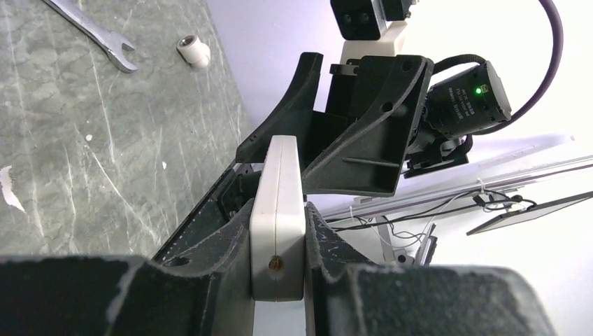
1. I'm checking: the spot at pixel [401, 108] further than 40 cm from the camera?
no
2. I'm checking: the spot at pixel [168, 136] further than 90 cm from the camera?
no
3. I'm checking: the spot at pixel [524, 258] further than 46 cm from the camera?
yes
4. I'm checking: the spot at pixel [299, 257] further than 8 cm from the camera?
yes
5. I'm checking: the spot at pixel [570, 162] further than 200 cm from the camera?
no
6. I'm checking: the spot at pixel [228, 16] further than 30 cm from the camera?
yes
